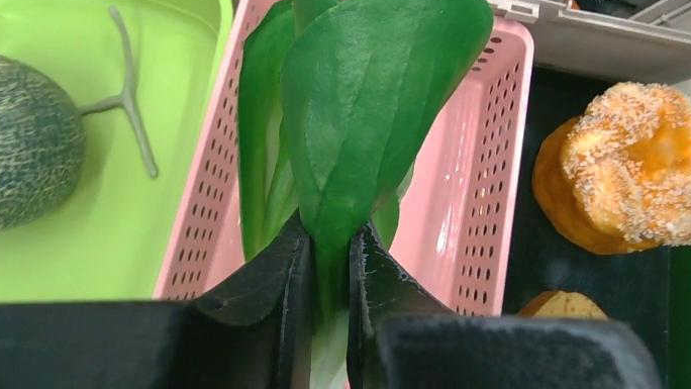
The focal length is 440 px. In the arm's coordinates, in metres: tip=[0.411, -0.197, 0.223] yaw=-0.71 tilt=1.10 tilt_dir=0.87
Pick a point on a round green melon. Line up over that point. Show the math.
Round green melon: pixel (5, 146)
Where the gripper would land: (336, 221)
Gap right in the image ≈ -0.198 m
Gap up in the image ≈ 0.050 m
Image right, in the arm's axes = (cos(yaw), sin(yaw)) = (cos(-0.71), sin(-0.71)) = (0.758, -0.652)
Image up, in the arm's axes = (-sin(yaw), cos(yaw)) = (0.652, 0.758)
Move = gap right · image right + gap up · image up = -0.198 · (0.758, -0.652) + 0.050 · (0.652, 0.758) = (-0.117, 0.167) m
Goal = tip + move = (0.411, -0.197) + (-0.117, 0.167) = (0.294, -0.030) m
Length of the move = √((-0.117)² + 0.167²) = 0.204 m
Lined up before moving (within 0.02 m)? 0.204 ≥ 0.02, so no
